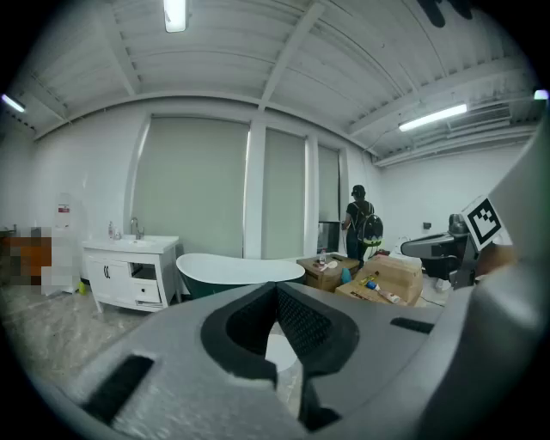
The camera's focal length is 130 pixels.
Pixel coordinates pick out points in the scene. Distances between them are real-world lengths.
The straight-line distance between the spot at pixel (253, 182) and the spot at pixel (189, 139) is 115cm.
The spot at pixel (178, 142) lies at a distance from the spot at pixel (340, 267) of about 268cm.
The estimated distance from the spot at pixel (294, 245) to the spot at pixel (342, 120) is 252cm.
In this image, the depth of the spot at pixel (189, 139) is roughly 147cm.
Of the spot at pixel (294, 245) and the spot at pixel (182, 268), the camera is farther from the spot at pixel (294, 245).
